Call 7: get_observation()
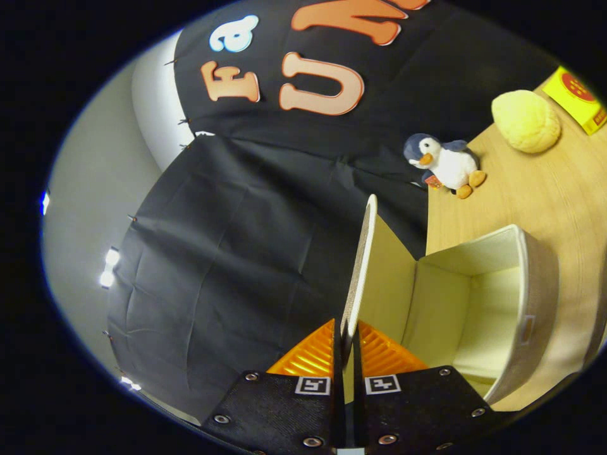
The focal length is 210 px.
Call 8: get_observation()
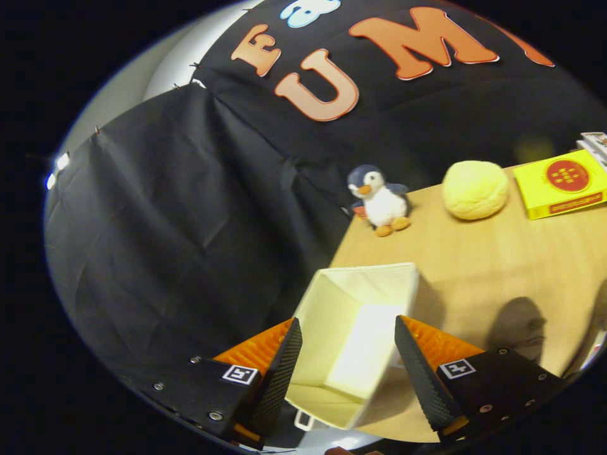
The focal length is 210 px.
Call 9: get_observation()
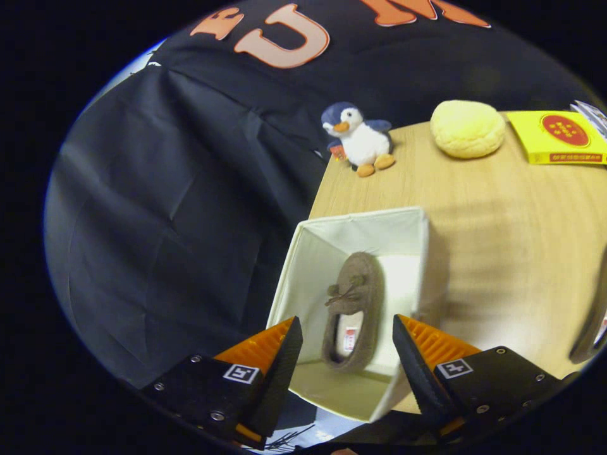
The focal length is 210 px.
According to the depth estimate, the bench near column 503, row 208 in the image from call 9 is twenty-four centimetres from the camera.
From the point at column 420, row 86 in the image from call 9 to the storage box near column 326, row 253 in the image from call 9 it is sixty-two centimetres.
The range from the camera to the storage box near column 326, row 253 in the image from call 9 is thirty-four centimetres.
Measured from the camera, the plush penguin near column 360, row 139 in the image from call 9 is forty-seven centimetres away.
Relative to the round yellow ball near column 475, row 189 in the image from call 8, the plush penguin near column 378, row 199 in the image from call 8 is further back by twenty-four centimetres.
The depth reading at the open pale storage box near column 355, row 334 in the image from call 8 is thirty-seven centimetres.
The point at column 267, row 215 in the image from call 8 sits one hundred six centimetres from the camera.
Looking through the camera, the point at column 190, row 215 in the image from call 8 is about eighty-six centimetres away.
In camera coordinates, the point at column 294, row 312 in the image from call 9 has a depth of twenty-eight centimetres.
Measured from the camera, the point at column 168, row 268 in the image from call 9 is sixty-nine centimetres away.
